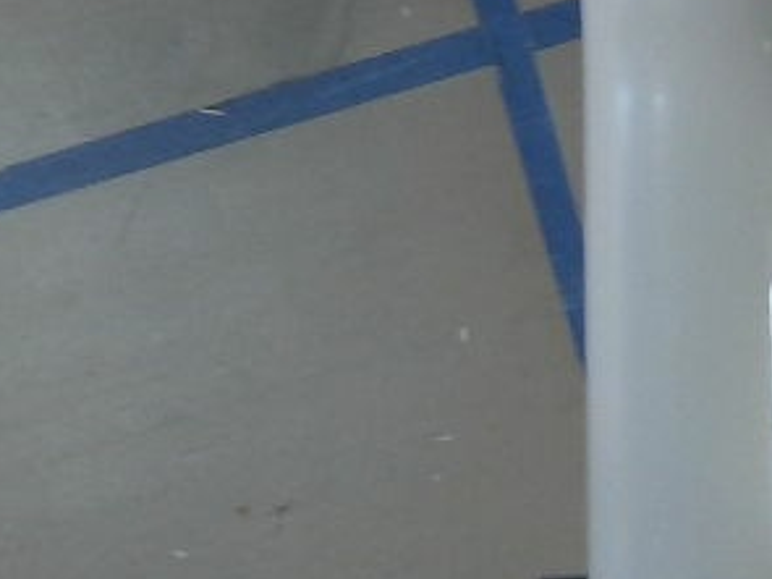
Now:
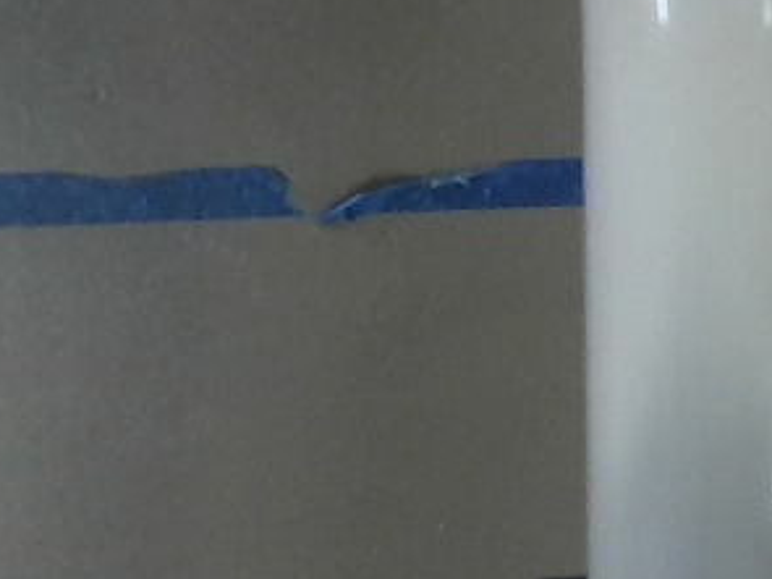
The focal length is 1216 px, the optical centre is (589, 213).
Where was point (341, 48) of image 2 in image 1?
out of view
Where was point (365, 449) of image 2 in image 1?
out of view
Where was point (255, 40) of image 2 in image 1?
out of view
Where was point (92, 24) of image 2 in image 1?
out of view
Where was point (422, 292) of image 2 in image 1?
out of view
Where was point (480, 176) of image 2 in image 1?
out of view
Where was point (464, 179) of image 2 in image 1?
out of view
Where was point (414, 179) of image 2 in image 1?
out of view
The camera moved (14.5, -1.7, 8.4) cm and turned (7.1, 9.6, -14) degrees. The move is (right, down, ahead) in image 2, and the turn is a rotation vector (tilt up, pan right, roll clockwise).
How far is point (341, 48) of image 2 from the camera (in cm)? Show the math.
Match in image 1: out of view, so can't triangulate
Depth ≈ 21.1 cm
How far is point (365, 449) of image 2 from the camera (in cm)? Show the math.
Match in image 1: out of view, so can't triangulate
Depth ≈ 24.3 cm
